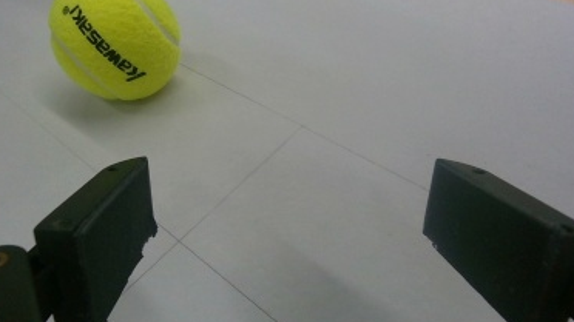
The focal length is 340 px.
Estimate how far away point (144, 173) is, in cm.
9.1
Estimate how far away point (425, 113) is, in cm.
19.9
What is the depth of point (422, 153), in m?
0.177
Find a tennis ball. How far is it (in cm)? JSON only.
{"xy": [113, 23], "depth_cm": 15.6}
